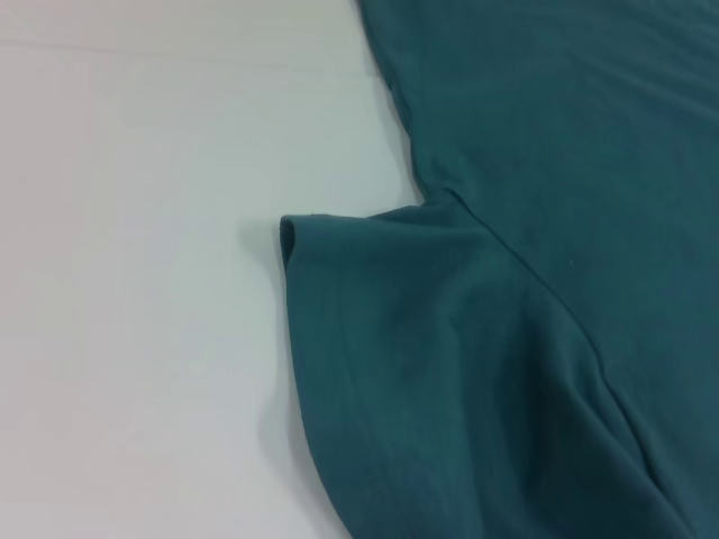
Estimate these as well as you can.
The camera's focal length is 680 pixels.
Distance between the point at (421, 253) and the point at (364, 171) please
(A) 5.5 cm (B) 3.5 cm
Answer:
A
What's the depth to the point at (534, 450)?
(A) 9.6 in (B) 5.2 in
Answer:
A
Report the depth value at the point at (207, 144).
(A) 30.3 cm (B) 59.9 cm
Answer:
A
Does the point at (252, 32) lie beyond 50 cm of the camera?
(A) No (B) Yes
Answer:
A
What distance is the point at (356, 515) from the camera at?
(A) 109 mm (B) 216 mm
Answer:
B
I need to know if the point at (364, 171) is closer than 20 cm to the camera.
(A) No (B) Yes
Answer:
A
